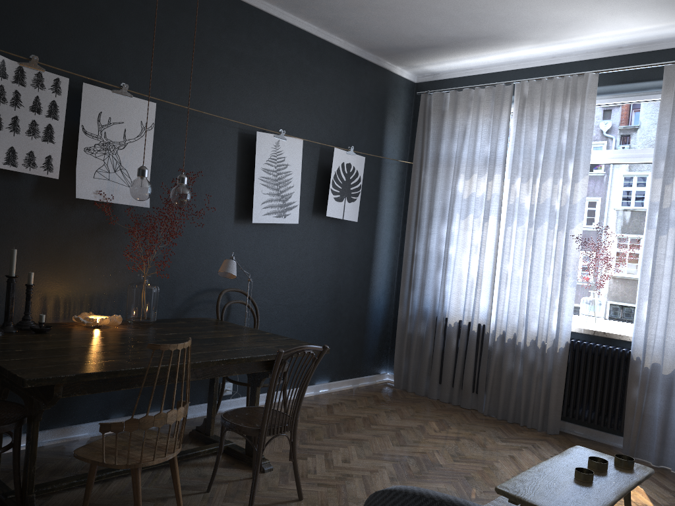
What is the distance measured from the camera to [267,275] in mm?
4521

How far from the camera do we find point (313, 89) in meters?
4.71

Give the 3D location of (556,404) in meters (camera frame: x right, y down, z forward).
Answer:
(1.68, 1.09, 4.48)

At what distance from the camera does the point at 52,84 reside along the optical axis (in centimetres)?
314

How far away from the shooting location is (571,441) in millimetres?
4384

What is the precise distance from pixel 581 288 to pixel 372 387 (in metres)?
2.05

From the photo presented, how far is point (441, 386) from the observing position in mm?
5179

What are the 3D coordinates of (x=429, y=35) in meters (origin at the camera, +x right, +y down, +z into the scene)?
(0.72, -1.78, 4.57)

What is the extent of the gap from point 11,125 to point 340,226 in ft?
8.93

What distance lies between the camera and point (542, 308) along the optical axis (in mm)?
4563

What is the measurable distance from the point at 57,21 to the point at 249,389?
2.62 m

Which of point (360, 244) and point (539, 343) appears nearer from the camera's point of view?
point (539, 343)

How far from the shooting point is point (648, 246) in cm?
411

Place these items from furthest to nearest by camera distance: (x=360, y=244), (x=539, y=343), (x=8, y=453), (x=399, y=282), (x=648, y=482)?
(x=399, y=282), (x=360, y=244), (x=539, y=343), (x=648, y=482), (x=8, y=453)

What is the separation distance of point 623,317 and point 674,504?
1579mm

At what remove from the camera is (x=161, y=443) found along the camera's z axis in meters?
2.53

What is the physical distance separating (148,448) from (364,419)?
2.26 meters

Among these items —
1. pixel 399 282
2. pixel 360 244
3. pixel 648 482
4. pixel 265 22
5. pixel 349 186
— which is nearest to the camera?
pixel 648 482

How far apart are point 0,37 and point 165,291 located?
171 cm

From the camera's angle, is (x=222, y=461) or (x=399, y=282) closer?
(x=222, y=461)

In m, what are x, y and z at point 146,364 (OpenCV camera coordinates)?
(-0.80, 0.43, 2.46)

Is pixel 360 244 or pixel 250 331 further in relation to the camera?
pixel 360 244

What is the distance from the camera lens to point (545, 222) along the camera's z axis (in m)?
4.62
